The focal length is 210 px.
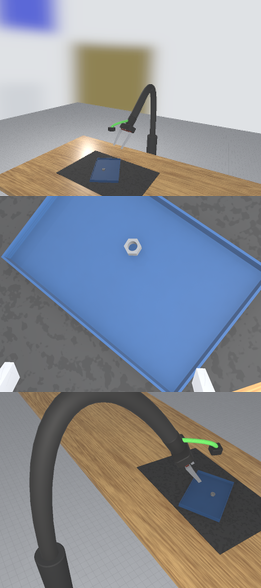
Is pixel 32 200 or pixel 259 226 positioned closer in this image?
pixel 259 226

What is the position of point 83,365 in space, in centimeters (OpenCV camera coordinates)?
(-5.1, 7.7, 23.1)

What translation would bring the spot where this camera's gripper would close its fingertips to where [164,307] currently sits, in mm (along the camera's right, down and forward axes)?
(48, -24, 121)

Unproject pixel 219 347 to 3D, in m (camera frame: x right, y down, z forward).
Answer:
(0.090, 0.054, 0.215)

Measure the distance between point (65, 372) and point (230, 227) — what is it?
23.5 cm

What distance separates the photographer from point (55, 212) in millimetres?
247

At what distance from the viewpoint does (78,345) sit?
234mm

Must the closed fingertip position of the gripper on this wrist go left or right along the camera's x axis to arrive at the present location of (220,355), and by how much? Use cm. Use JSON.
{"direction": "right", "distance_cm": 10.3}

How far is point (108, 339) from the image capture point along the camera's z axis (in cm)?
22.7

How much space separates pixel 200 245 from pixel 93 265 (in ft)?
0.383

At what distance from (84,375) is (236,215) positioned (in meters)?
0.235

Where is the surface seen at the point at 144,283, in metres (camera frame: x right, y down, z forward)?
(0.015, -0.011, 0.227)

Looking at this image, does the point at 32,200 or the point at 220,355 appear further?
the point at 32,200

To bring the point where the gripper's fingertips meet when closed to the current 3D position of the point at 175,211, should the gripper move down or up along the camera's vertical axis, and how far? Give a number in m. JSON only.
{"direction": "up", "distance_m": 0.124}

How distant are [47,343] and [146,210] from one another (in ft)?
0.604

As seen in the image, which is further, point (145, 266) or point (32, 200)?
point (32, 200)

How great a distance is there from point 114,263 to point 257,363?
17.7cm

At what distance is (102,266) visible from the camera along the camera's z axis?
9.23 inches

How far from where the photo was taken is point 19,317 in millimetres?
245

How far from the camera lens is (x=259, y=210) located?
0.726 ft

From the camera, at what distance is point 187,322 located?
0.716ft

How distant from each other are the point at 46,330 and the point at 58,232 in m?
0.113

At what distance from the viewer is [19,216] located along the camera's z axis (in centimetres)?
25.6

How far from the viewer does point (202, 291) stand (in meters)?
0.219

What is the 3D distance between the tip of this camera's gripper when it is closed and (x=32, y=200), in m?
0.239
